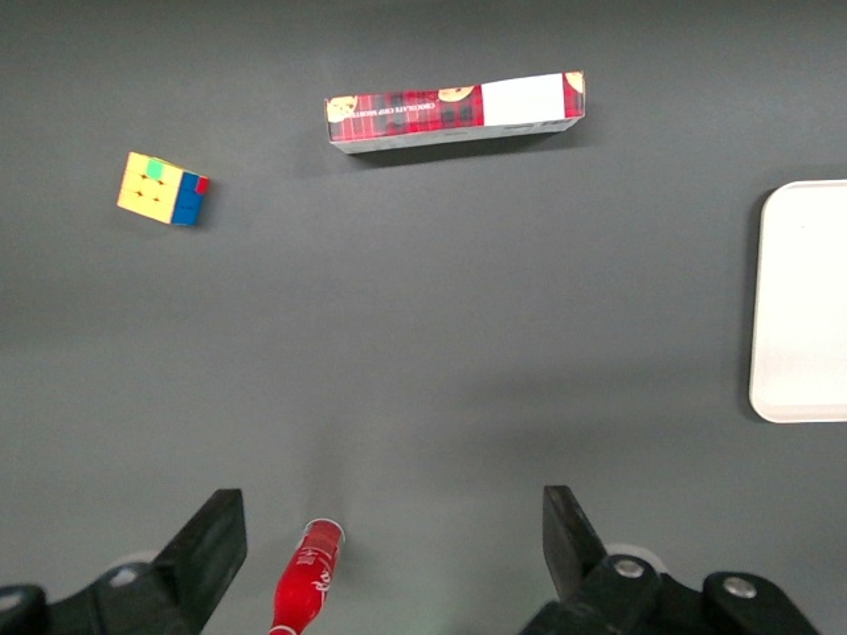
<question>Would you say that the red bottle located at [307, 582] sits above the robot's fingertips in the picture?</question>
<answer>No.</answer>
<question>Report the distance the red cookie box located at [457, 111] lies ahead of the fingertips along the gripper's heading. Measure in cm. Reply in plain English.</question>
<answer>Along the gripper's pointing direction, the red cookie box located at [457, 111] lies ahead of the fingertips by 33.3 centimetres.</answer>
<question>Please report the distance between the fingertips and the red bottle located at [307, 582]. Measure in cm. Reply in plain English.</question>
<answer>The gap from the gripper tips to the red bottle located at [307, 582] is around 39.1 centimetres.</answer>
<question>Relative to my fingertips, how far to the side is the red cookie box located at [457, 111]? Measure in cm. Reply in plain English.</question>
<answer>Measured left/right from the fingertips, the red cookie box located at [457, 111] sits 4.1 centimetres to the right.</answer>
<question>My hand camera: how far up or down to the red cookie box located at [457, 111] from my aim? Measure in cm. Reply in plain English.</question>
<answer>According to the wrist camera, the red cookie box located at [457, 111] sits relative to the claw's center line at 19.1 centimetres up.</answer>
